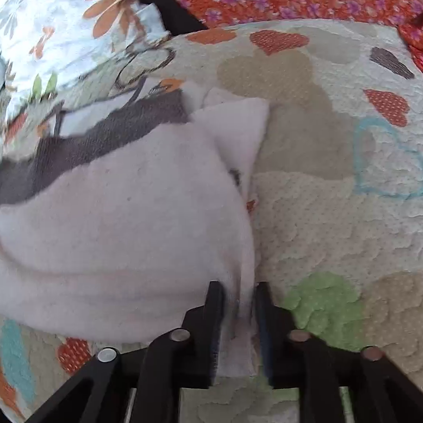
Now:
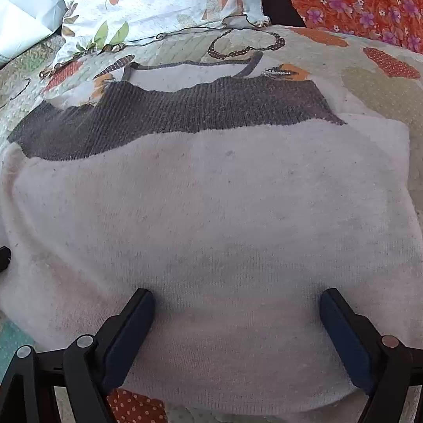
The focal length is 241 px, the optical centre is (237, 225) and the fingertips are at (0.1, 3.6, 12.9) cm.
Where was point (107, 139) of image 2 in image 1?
[43, 181]
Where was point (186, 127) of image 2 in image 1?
[84, 160]
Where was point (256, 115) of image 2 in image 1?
[125, 137]
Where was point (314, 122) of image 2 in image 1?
[160, 128]
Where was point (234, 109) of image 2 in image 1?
[112, 137]
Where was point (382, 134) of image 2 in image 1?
[233, 115]
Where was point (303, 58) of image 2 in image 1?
[187, 65]
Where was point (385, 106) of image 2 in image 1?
[257, 84]
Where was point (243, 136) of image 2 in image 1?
[115, 157]
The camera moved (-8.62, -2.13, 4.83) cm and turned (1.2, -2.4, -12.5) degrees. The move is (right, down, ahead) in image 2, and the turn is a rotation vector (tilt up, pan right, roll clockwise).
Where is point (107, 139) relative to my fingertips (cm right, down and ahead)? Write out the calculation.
Match in image 1: (43, 181)
Lens distortion: too large to triangulate
Depth by eye ≈ 15.1 cm
Right of the camera ≈ -9.6 cm
Down from the camera ≈ -6.3 cm
Offset = (right, down, depth) − fingertips = (-9.6, -6.3, 15.1) − (0.1, 3.6, 12.9) = (-9.7, -9.9, 2.2) cm
Between the fingers? no
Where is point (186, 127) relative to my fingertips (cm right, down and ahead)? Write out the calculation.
Match in image 1: (84, 160)
Lens distortion: too large to triangulate
Depth by eye ≈ 14.6 cm
Right of the camera ≈ -3.3 cm
Down from the camera ≈ -6.4 cm
Offset = (right, down, depth) − fingertips = (-3.3, -6.4, 14.6) − (0.1, 3.6, 12.9) = (-3.4, -10.0, 1.7) cm
Between the fingers? no
